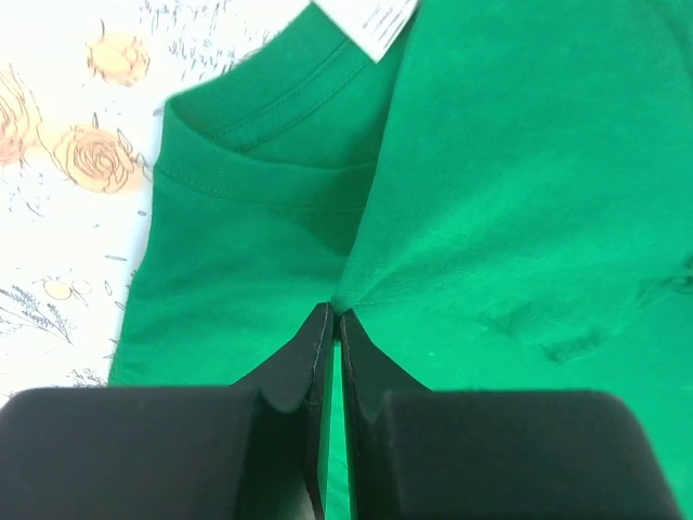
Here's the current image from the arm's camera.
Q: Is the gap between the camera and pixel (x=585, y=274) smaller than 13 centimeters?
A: No
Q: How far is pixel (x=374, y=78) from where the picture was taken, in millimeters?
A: 152 millimeters
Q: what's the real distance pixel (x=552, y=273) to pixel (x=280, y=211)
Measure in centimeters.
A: 12.8 centimeters
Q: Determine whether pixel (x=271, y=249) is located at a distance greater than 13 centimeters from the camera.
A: Yes
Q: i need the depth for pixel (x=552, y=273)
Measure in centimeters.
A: 19.7 centimeters
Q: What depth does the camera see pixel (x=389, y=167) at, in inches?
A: 6.4 inches
